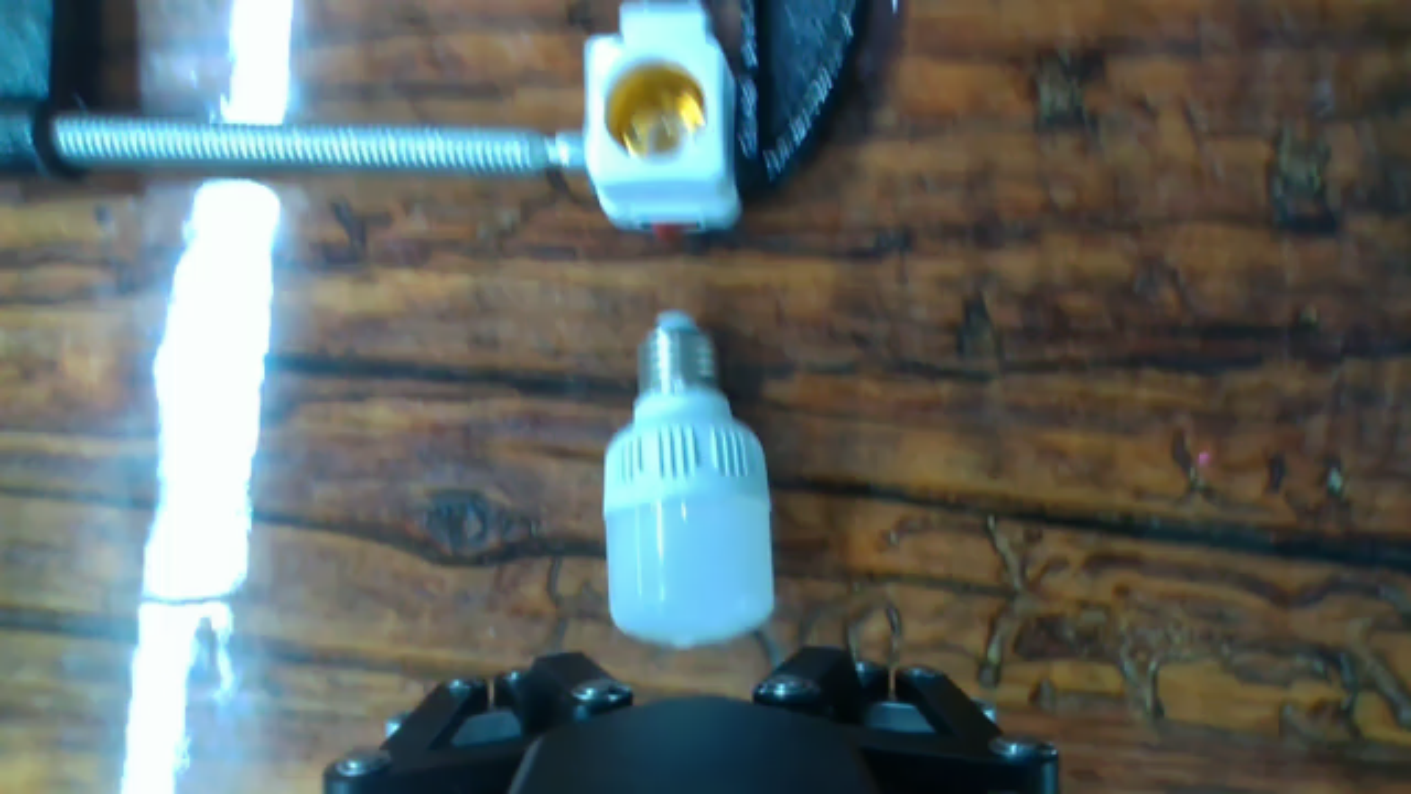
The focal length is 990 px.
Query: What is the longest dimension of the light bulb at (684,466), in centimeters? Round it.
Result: Somewhere around 10 cm.
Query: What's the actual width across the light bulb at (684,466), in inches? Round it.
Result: It's about 2 in across.
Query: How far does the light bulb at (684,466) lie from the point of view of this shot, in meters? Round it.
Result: I'd say 0.28 m.
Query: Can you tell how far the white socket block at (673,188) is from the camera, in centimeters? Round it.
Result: Maybe 29 cm.
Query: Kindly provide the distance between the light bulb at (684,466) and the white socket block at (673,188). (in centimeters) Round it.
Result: 8 cm
